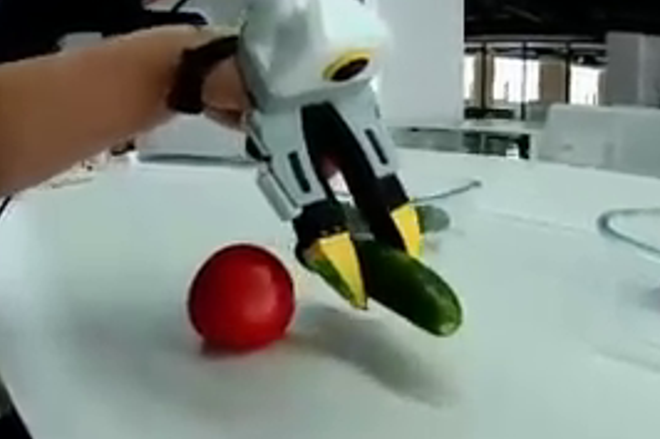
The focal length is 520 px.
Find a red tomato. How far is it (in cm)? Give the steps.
Pixel: (241, 291)
Opposite edges: (189, 298), (294, 298)
Size in pixels = 294 - 189 = 105 px
Physical size ≈ 6.6 cm
Distance = focal length × physical size / size in pixels = 520 × 6.6 / 105 = 32.7 cm
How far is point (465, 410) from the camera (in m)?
0.295
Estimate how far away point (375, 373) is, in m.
0.333
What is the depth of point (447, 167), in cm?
109.7
